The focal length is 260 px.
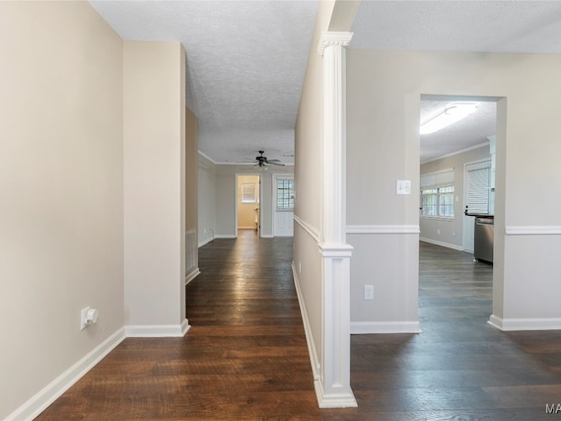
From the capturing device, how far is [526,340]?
6.46ft

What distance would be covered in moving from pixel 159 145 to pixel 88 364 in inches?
61.7

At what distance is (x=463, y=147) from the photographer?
560cm

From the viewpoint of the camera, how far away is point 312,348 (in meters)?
1.81

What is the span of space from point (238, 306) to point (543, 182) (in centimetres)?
304

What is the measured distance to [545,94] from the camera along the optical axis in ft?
6.89

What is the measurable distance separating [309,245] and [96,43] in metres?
2.03

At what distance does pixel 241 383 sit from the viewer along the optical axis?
1556 mm

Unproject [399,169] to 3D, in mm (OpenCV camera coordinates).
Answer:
(1000, -346, 2124)

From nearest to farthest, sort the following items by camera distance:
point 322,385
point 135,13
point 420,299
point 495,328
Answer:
point 322,385, point 135,13, point 495,328, point 420,299

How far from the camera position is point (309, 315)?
2057 mm

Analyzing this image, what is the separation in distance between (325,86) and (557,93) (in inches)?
89.5

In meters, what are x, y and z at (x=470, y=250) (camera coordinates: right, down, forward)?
(4.25, 0.90, 5.60)

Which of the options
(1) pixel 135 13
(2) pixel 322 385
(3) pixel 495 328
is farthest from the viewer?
(3) pixel 495 328

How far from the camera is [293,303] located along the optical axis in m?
2.82

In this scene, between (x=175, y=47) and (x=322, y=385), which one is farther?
(x=175, y=47)

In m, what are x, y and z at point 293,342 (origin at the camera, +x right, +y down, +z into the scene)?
(0.11, 1.01, 2.01)

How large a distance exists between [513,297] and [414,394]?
1.47 m

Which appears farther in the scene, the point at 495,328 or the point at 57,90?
the point at 495,328

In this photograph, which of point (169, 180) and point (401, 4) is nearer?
point (401, 4)

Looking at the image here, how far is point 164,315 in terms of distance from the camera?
2.16 metres

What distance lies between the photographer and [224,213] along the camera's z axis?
8.26 m

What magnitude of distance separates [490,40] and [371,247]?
1.88 m
